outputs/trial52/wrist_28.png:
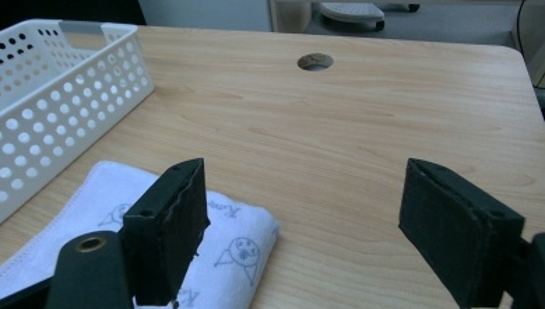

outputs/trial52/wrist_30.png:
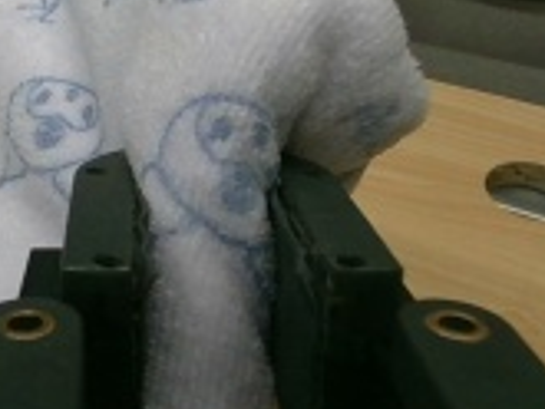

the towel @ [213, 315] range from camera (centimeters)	9
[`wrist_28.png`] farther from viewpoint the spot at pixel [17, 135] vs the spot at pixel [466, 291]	spot at pixel [17, 135]
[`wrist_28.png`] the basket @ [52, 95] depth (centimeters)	29
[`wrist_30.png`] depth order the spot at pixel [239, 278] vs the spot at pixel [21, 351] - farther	spot at pixel [239, 278]
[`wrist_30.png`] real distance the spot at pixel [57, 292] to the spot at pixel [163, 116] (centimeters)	3
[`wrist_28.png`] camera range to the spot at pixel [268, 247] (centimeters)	21
